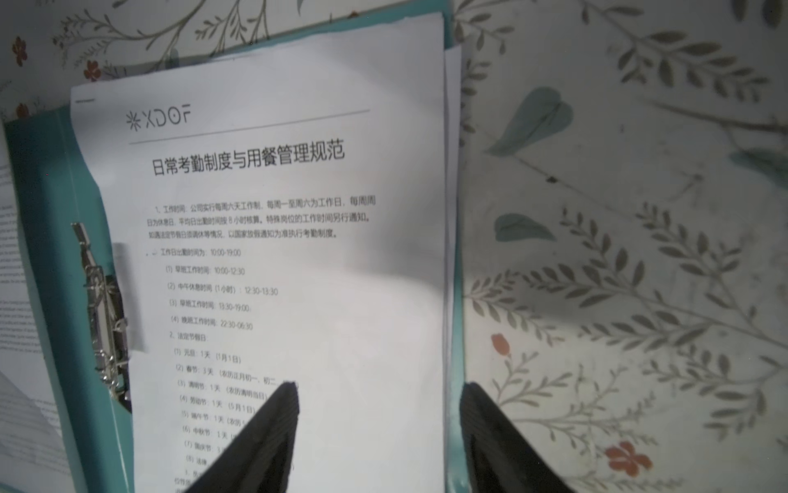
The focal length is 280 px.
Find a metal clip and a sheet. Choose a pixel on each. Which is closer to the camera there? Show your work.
Metal clip: pixel (105, 305), depth ≈ 16.8 cm
Sheet: pixel (266, 167), depth ≈ 14.2 cm
Comparison: 14.2 < 16.8
Answer: sheet
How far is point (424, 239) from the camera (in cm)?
12.4
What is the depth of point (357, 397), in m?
0.143
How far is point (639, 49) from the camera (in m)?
0.097
